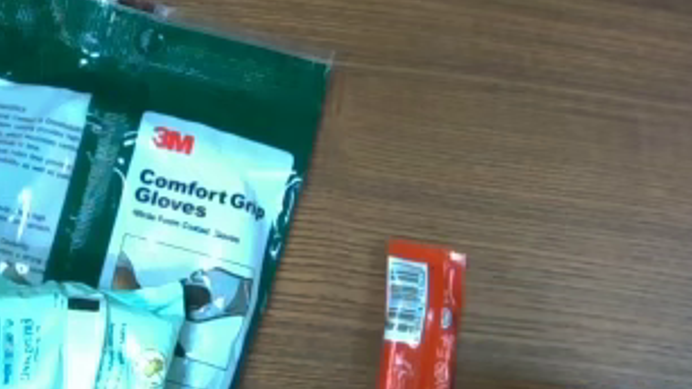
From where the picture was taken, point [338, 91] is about 12.0in away.
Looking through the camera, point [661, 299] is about 13.3in away.
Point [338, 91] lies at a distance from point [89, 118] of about 4.0in.
